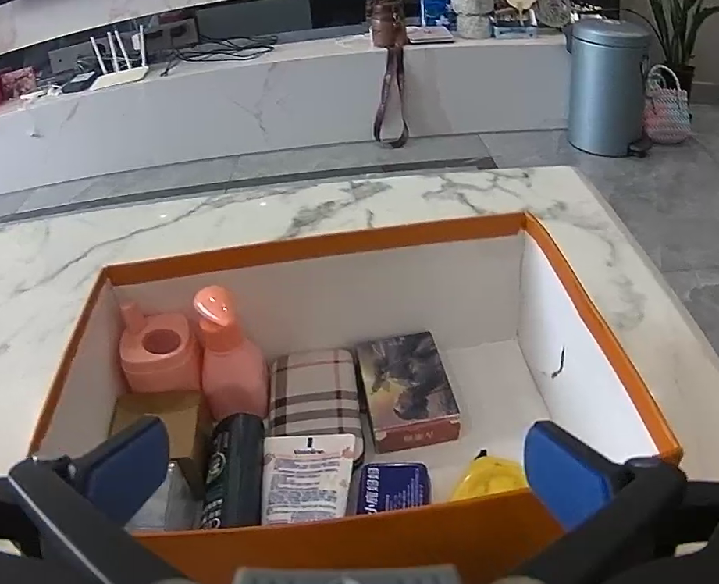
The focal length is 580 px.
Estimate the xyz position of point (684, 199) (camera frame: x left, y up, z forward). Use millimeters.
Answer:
(-892, 252, 1415)

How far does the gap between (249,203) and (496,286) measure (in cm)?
36.8

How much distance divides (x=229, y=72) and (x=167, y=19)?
0.389 m

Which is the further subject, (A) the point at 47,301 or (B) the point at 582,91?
(B) the point at 582,91

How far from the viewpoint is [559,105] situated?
1780mm

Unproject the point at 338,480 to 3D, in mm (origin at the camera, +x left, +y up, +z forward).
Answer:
(12, -111, 333)

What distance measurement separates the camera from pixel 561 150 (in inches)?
67.07

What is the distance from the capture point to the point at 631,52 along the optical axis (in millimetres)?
1453

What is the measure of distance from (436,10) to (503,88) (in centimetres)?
36.2

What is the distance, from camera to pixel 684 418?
364 mm

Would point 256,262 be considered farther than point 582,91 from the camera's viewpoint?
No

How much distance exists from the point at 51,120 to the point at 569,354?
1.928 m

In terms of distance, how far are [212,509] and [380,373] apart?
15.0 centimetres

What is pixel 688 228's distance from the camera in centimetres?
130.2

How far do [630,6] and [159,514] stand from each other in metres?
2.204

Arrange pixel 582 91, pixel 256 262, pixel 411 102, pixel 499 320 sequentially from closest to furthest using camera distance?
pixel 256 262, pixel 499 320, pixel 582 91, pixel 411 102

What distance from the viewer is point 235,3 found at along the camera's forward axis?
1826 millimetres

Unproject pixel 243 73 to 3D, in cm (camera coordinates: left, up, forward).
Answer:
(35.7, 67.7, 170.4)

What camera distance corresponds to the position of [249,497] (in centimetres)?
31.7

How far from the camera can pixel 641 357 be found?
0.418 metres

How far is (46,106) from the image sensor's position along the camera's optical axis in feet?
5.576

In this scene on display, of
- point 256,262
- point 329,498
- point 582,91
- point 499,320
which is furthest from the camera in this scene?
point 582,91

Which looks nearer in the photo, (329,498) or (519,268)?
(329,498)
